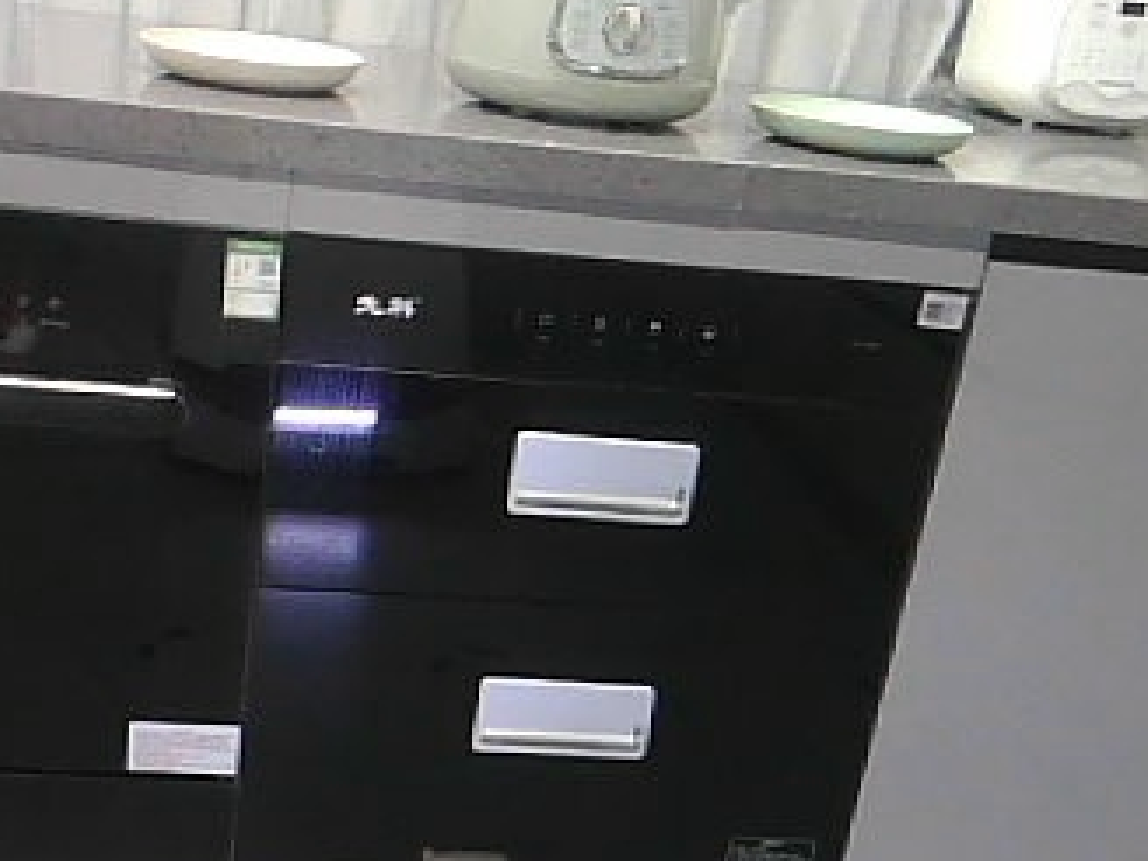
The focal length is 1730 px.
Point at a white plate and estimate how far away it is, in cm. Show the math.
Pixel: (253, 61)
Edge pixels: (140, 48), (355, 75)
Size in the image = sqrt((355 - 140)^2 + (75 - 48)^2) = 217 px
Physical size ≈ 18.3 cm
Depth = focal length * physical size / size in the image = 1730 * 18.3 / 217 = 145.9 cm
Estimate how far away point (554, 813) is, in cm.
164.5
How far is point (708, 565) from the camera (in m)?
1.560
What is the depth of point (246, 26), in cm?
195.3
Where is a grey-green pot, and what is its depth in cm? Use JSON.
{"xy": [593, 33], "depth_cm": 144.2}
